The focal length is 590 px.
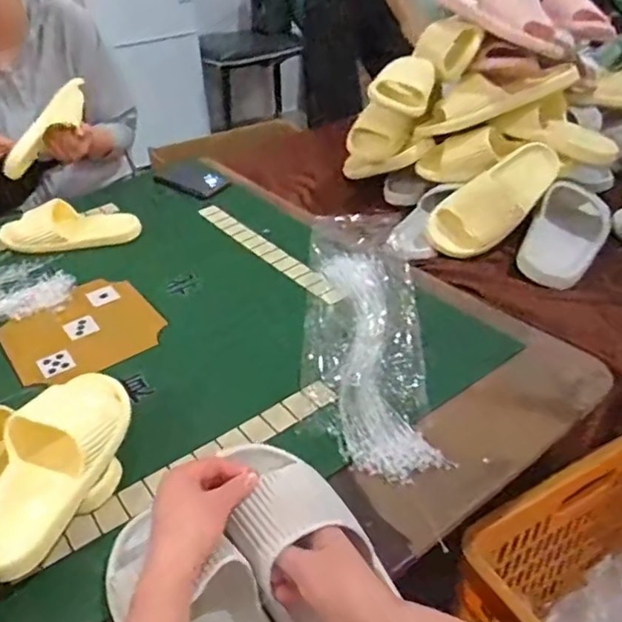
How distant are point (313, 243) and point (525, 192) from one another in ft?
1.126

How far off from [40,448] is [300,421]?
0.937ft

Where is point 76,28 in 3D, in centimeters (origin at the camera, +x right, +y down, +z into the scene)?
(-51.4, -61.6, 126.4)

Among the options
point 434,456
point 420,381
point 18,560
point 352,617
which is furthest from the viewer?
point 420,381

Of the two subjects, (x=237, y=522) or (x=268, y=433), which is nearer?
(x=237, y=522)

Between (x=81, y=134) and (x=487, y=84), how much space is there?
76.7cm

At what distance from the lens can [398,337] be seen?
786 millimetres

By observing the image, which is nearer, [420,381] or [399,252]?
[420,381]

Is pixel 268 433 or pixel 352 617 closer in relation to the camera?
pixel 352 617

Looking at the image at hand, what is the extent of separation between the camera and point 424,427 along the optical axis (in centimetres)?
68.4

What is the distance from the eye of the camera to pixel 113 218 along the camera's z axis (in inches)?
42.83

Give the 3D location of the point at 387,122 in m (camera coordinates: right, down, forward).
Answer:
(0.134, -0.338, 1.085)

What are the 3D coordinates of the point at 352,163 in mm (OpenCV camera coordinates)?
(82, -297, 1212)

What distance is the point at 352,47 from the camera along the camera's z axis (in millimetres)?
1815

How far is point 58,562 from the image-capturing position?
549mm

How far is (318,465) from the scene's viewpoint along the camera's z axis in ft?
2.079

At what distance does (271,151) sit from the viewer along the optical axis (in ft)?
5.463

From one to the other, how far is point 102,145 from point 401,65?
2.277 feet

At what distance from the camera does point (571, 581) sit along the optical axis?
95.3cm

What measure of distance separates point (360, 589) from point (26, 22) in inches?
50.92

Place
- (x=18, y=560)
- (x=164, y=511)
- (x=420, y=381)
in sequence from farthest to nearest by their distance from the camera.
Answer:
(x=420, y=381) > (x=18, y=560) > (x=164, y=511)

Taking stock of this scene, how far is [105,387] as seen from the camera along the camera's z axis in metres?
0.659

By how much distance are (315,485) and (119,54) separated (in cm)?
259.1
